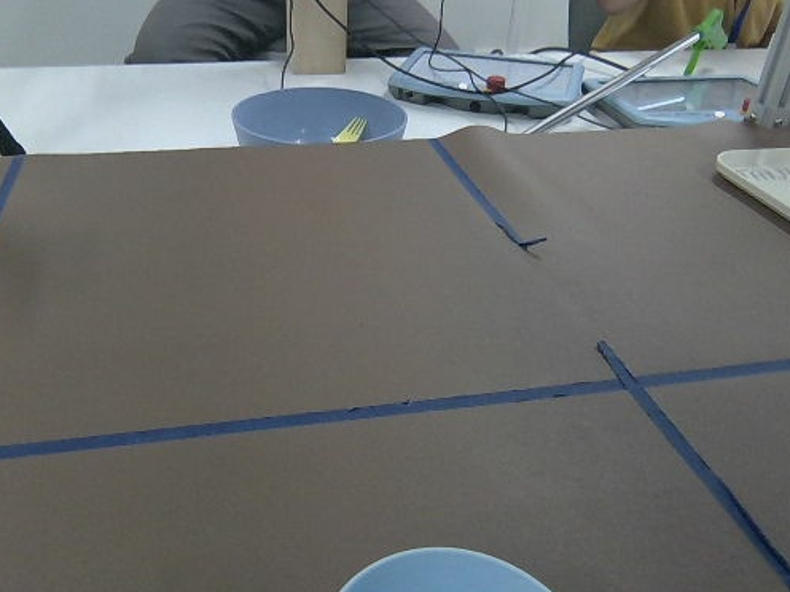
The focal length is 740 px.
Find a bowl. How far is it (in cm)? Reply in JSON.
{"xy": [301, 113], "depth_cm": 90.3}
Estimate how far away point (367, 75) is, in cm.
128.4
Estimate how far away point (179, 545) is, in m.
0.330
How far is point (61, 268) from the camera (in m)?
0.526
